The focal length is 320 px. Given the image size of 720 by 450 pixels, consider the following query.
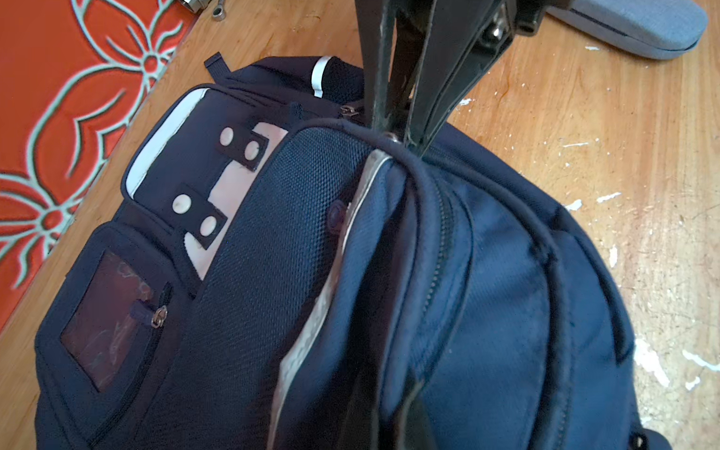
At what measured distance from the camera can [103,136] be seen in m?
0.452

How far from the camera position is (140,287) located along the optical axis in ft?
0.913

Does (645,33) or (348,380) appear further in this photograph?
(645,33)

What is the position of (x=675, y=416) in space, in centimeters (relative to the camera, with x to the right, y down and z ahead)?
(21.1, 12.0, 20.6)

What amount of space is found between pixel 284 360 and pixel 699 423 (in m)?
0.275

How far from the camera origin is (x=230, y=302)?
159mm

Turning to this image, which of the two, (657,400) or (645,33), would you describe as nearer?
(657,400)

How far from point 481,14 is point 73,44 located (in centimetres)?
50.7

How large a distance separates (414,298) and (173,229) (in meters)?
0.248

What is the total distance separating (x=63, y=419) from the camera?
265 millimetres

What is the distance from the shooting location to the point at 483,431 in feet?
0.283

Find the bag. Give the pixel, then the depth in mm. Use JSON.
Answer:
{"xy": [488, 318], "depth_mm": 95}

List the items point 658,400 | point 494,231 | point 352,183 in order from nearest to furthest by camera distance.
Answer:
point 494,231 → point 352,183 → point 658,400

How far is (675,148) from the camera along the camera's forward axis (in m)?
0.245

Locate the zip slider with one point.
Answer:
[392,136]

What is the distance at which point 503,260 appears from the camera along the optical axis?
101 mm

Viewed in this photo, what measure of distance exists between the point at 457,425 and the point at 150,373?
25.5 cm

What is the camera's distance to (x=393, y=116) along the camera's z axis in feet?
0.492

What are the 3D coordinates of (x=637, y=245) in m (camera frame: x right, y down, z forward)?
(0.220, 0.015, 0.236)
